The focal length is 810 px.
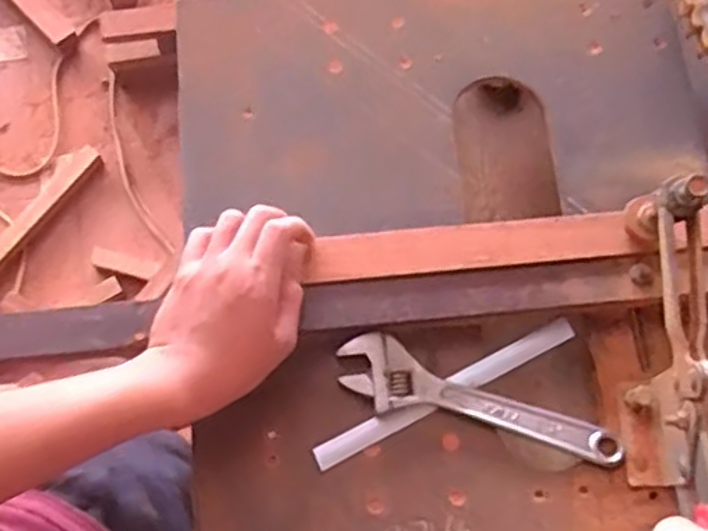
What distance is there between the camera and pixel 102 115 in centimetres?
156.4

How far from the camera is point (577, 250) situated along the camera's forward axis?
565 mm

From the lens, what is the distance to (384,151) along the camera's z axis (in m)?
0.61

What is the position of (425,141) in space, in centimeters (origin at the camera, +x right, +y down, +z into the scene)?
(5.4, -9.3, 60.9)

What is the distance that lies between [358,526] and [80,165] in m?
1.15

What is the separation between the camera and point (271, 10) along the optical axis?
25.16 inches

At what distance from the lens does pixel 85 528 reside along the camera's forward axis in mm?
509

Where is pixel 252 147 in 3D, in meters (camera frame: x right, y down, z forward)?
(-0.079, -0.091, 0.626)

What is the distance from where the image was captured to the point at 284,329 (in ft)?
1.72

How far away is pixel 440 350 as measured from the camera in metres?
0.56

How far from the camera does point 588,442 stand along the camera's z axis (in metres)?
0.55

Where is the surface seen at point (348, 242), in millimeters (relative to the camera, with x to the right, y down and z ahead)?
(-4, -16, 560)

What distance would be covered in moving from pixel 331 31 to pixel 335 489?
355mm

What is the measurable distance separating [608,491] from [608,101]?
11.63 inches

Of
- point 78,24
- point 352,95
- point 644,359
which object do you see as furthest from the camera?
point 78,24

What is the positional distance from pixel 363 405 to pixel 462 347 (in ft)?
0.26

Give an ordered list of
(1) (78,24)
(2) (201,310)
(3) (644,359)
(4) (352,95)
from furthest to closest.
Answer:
(1) (78,24), (4) (352,95), (3) (644,359), (2) (201,310)

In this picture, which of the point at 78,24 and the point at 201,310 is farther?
the point at 78,24

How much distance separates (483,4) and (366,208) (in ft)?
0.66

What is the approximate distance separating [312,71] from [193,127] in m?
0.10

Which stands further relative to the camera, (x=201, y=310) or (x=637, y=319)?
(x=637, y=319)

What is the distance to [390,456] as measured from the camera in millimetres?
547
